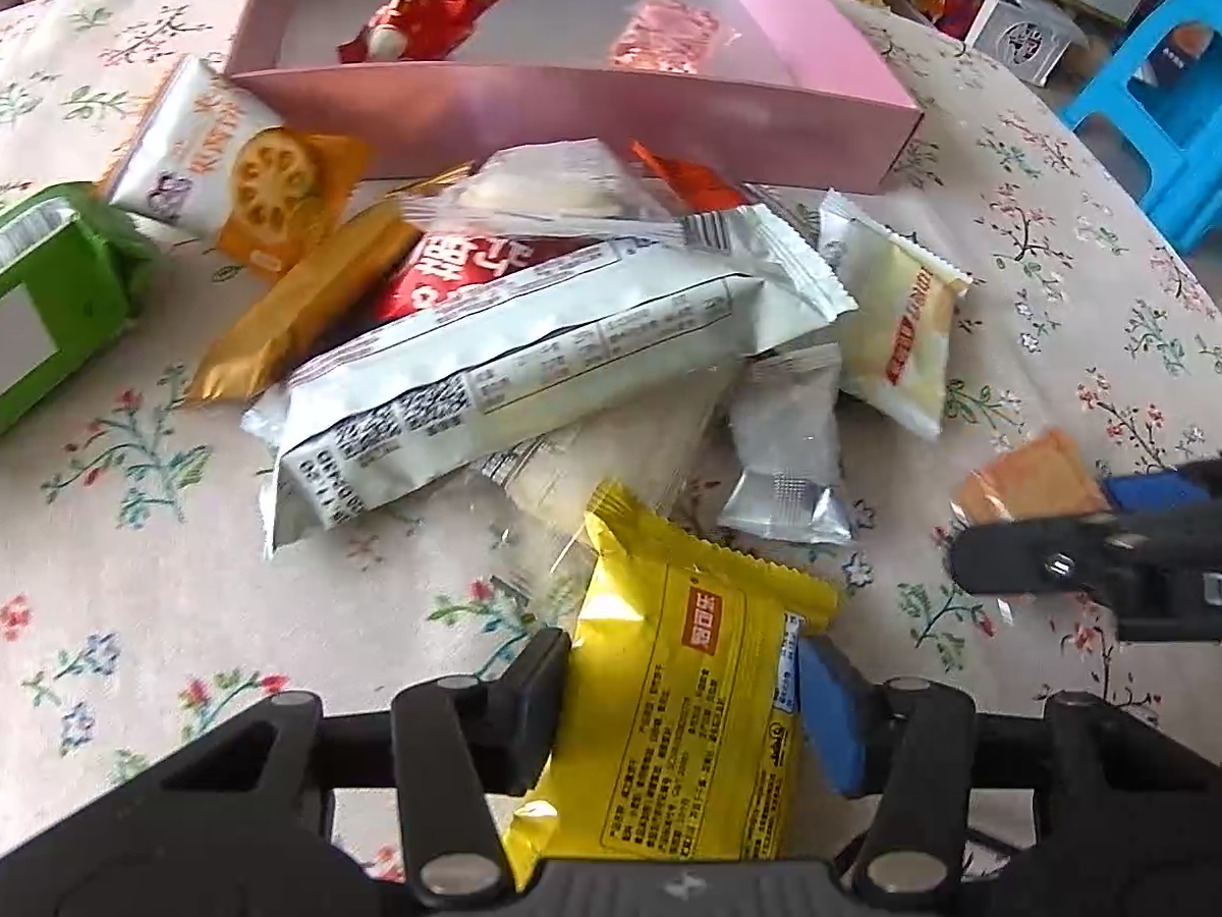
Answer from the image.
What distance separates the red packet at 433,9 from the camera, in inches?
~9.1 in
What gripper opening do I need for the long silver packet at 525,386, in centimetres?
~3.4 cm
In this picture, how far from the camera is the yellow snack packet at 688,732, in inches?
~5.3 in
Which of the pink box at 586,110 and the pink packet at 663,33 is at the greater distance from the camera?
the pink packet
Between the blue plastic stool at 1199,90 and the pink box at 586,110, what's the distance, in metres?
~1.572 m
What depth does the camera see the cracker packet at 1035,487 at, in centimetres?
~18.3 cm
